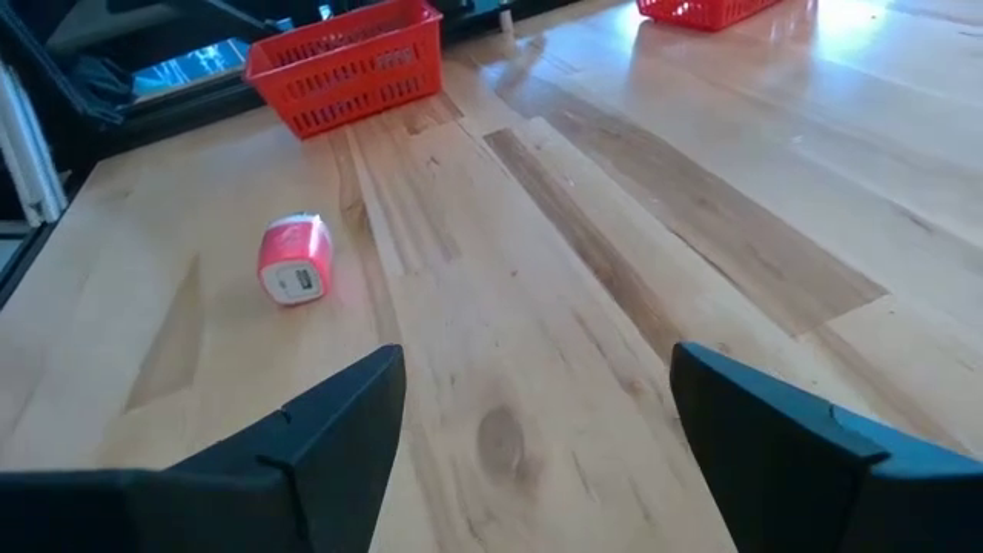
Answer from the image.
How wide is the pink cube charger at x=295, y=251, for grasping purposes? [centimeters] It's about 3.2 cm across.
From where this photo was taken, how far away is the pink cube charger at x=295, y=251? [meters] Close to 0.231 m.
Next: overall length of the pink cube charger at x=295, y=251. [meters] I'd guess 0.045 m.
